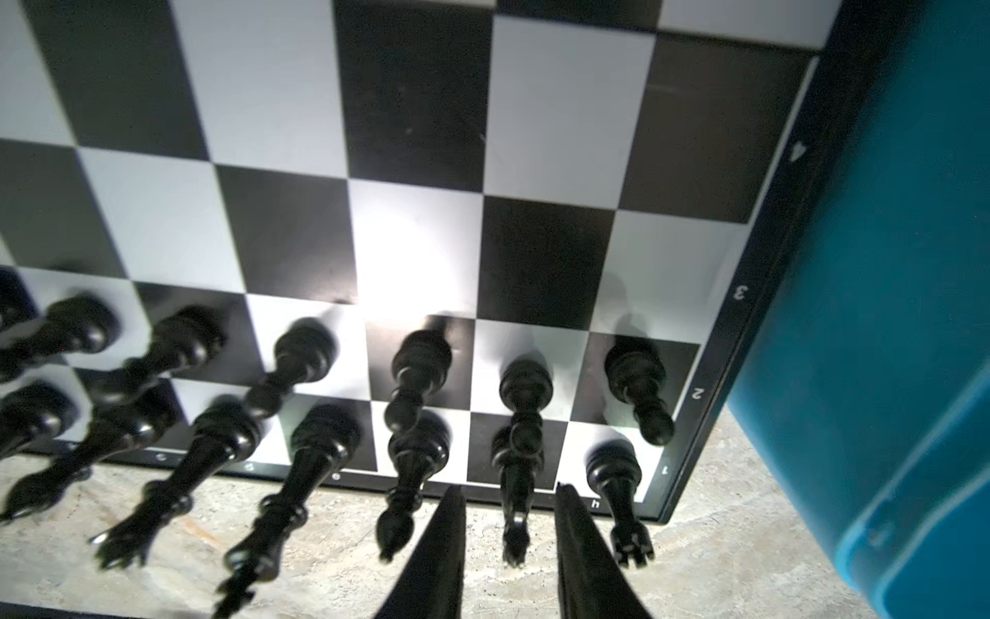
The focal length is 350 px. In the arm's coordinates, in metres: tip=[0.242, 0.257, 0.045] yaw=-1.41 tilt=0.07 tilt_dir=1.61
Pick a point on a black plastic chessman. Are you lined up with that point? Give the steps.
Black plastic chessman: pixel (513, 515)
Spot straight below the gripper: (506, 490)
Error right in the picture ≈ 0.002 m
Error up in the picture ≈ -0.003 m
Picture right, in the arm's axes = (cos(yaw), sin(yaw)) = (cos(-1.41), sin(-1.41)) = (0.160, -0.987)
Picture up, in the arm's axes = (-sin(yaw), cos(yaw)) = (0.987, 0.160)
Move = error right × picture right + error up × picture up = 0.002 × (0.160, -0.987) + (-0.003) × (0.987, 0.160) = (-0.003, -0.002) m
New position = tip + move = (0.242, 0.257) + (-0.003, -0.002) = (0.239, 0.255) m
Length of the move = √((-0.003)² + (-0.002)²) = 0.004 m
Lined up (within 0.02 m)? 0.004 < 0.02, so yes
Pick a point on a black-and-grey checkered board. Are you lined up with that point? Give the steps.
Black-and-grey checkered board: pixel (418, 241)
Spot straight below the gripper: (506, 490)
Error right in the picture ≈ -0.022 m
Error up in the picture ≈ 0.061 m
Picture right, in the arm's axes = (cos(yaw), sin(yaw)) = (cos(-1.41), sin(-1.41)) = (0.160, -0.987)
Picture up, in the arm's axes = (-sin(yaw), cos(yaw)) = (0.987, 0.160)
Move = error right × picture right + error up × picture up = -0.022 × (0.160, -0.987) + 0.061 × (0.987, 0.160) = (0.057, 0.031) m
New position = tip + move = (0.242, 0.257) + (0.057, 0.031) = (0.299, 0.288) m
Length of the move = √(0.057² + 0.031²) = 0.065 m
Lined up (within 0.02 m)? 0.065 ≥ 0.02, so no
